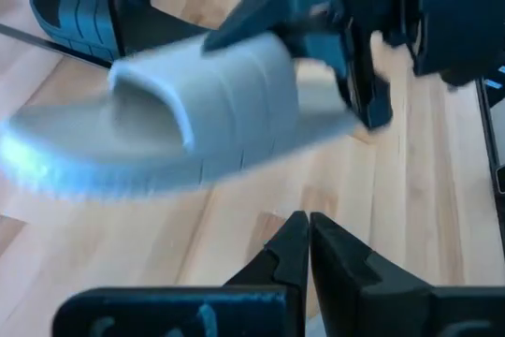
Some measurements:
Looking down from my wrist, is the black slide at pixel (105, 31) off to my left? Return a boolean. True
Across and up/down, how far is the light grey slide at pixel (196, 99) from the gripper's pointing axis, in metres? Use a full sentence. The alignment correction needed for the light grey slide at pixel (196, 99) in the gripper's own frame is 0.049 m to the left and 0.039 m up.
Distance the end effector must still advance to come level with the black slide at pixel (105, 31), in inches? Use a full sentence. Ignoring sideways offset, the black slide at pixel (105, 31) is ahead of the fingertips along the tool axis by 9.9 in.
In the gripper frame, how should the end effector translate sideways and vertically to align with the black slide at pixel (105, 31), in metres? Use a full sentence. The alignment correction needed for the black slide at pixel (105, 31) in the gripper's frame is 0.197 m to the left and 0.087 m up.
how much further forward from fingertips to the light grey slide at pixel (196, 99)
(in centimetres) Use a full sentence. Measured along the approach axis, the fingertips are short of the light grey slide at pixel (196, 99) by 4.6 cm.
